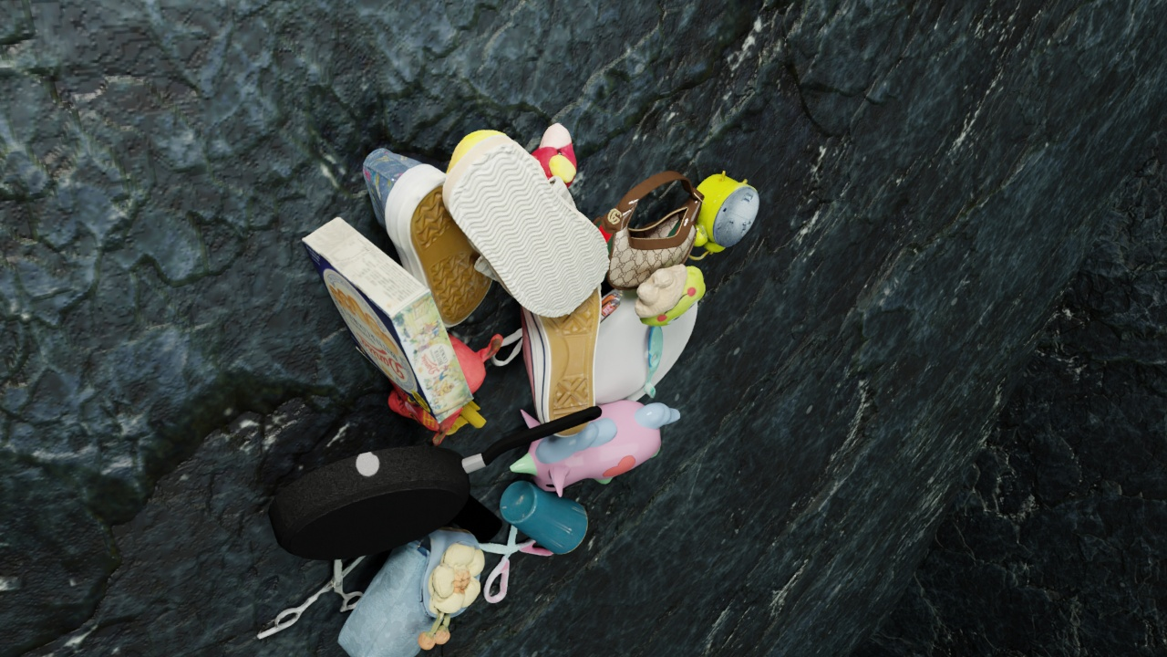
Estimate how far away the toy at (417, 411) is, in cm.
87.1
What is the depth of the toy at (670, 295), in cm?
97.4
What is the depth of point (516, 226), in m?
0.733
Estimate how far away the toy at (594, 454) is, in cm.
108.1
